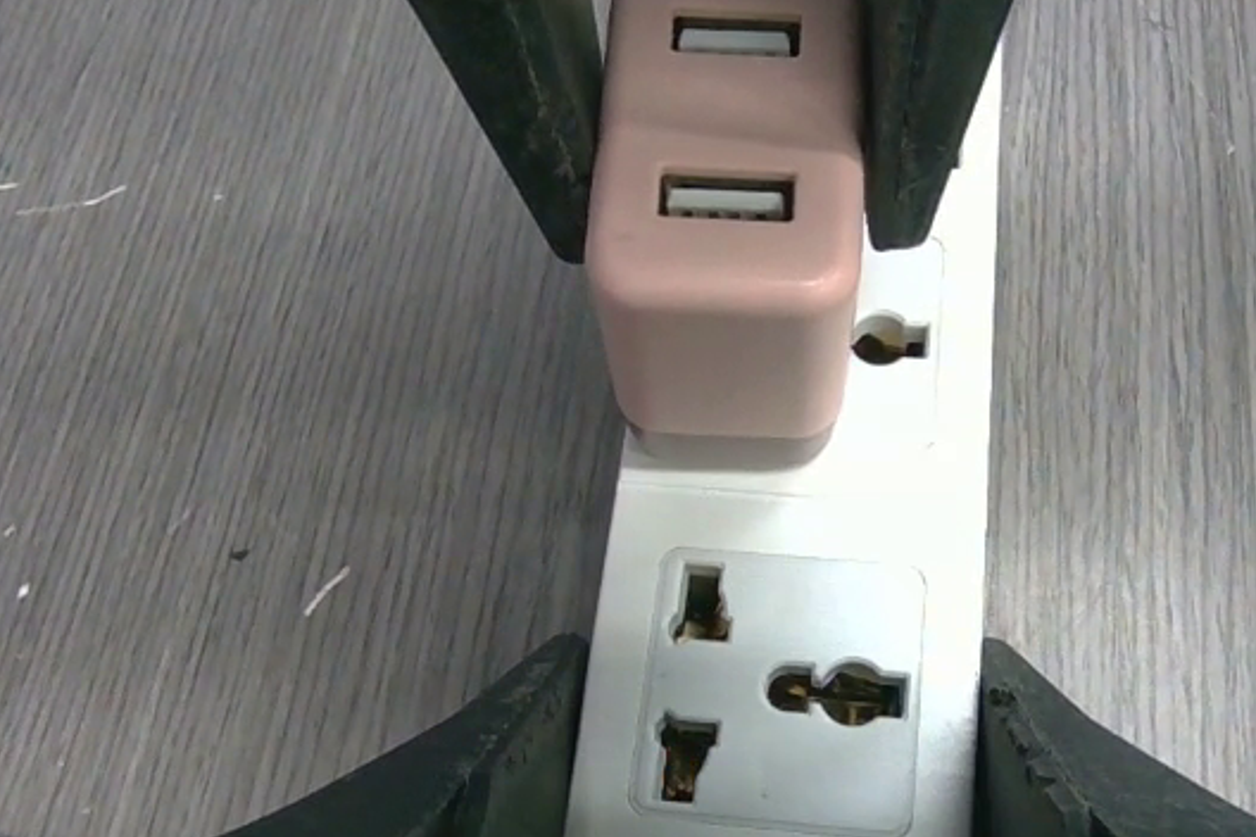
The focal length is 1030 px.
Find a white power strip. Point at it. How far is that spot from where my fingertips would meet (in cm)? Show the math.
Where the fingertips would meet: at (767, 667), depth ≈ 14.9 cm
White power strip: at (774, 752), depth ≈ 12.1 cm
Ahead = object depth - fingertip depth = 12.1 - 14.9 = -2.8 cm
Right of the fingertips ≈ 0.1 cm
Down from the fingertips ≈ 0.7 cm
Straight-line distance = sqrt(ahead^2 + right^2 + down^2) = sqrt((-2.8)^2 + 0.1^2 + 0.7^2) = 2.9 cm
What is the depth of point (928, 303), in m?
0.14
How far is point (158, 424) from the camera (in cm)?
17.5
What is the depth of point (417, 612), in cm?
16.2
